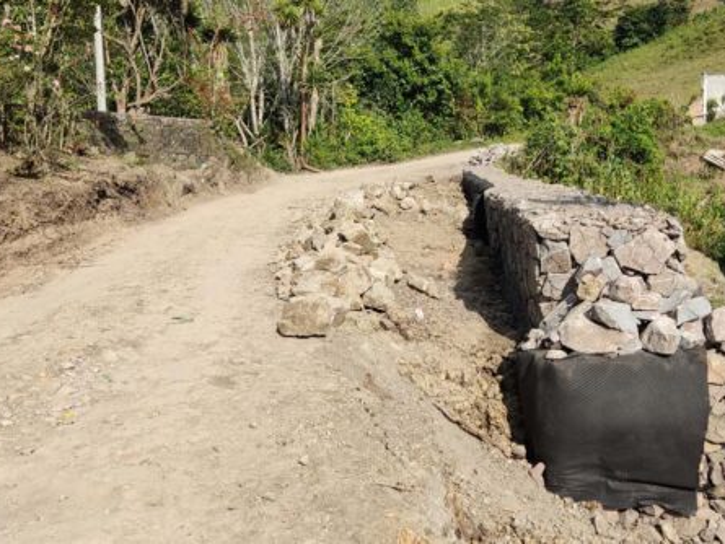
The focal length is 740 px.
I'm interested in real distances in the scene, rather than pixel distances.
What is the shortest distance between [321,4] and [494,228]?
9.24 m

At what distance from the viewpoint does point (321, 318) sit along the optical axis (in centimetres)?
611

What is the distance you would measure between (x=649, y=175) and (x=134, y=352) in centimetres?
1221

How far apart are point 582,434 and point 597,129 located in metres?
11.8

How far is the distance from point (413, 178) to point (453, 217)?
7.13 ft

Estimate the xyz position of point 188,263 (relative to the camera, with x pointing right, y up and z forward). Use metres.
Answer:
(-1.88, 0.10, 8.23)

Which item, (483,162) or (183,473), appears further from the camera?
(483,162)

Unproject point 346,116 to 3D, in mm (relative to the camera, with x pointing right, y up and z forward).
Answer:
(-376, 3712, 17818)

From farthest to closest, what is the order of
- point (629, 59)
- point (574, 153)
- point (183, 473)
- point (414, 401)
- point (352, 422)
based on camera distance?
point (629, 59) > point (574, 153) > point (414, 401) > point (352, 422) > point (183, 473)

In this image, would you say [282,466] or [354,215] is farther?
[354,215]

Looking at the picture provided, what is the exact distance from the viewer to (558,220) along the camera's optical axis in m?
6.48

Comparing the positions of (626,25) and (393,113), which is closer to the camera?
(393,113)

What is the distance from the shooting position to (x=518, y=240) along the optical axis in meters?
7.29

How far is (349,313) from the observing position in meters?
6.57

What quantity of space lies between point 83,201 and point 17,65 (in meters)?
1.88

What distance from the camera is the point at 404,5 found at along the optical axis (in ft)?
101

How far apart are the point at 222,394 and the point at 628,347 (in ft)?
9.01

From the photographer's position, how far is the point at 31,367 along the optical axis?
5262mm

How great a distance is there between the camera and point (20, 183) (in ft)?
30.0

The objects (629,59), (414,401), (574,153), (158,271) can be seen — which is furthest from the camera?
(629,59)

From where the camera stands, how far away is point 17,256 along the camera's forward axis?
8027 millimetres

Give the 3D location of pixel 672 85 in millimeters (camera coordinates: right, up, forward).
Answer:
(12774, 7709, 29811)

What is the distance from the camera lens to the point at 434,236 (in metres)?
10.2
